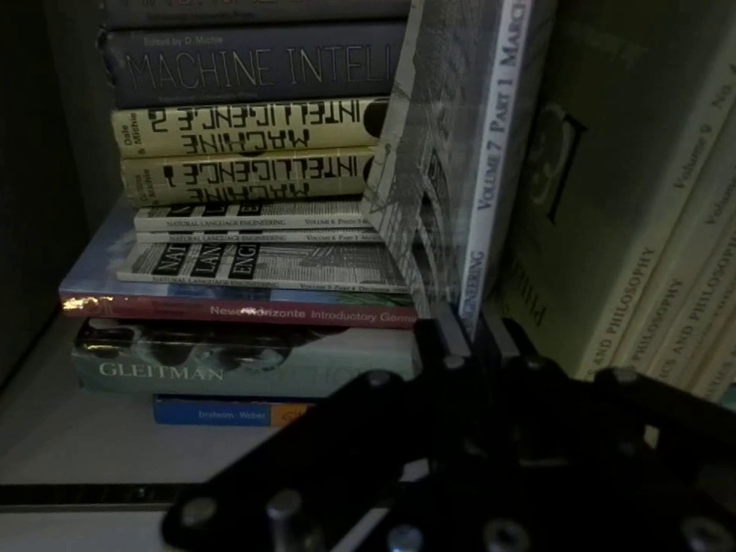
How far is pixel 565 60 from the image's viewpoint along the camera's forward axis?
19.4 cm

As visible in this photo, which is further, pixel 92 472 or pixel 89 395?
pixel 89 395

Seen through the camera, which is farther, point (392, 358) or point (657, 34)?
point (392, 358)

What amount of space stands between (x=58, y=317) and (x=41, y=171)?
0.401 ft

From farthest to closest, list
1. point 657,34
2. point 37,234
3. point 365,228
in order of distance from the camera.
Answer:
1. point 37,234
2. point 365,228
3. point 657,34

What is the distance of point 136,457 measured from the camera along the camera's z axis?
33.5 centimetres

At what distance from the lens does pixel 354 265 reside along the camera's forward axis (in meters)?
0.32

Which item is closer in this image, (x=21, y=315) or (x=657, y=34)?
(x=657, y=34)

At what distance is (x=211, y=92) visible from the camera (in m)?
0.28

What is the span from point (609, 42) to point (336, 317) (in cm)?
19.1

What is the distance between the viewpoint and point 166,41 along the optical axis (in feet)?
0.88

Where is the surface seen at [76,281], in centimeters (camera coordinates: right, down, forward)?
(-16.3, 0.3, 29.2)

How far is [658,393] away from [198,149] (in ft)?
0.86

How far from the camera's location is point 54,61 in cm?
41.7

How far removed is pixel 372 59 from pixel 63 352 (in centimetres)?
32.6

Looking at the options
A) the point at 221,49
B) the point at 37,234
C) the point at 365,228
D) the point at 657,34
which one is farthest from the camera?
the point at 37,234

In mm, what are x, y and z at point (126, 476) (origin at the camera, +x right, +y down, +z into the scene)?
(-149, 124, 323)

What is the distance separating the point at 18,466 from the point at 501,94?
1.172 feet

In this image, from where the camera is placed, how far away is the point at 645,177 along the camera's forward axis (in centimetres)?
14.7

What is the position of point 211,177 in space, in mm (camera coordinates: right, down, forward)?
(-92, -58, 306)

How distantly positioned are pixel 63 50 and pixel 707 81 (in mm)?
450

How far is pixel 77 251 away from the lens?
47.6 centimetres

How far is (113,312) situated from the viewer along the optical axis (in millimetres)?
293
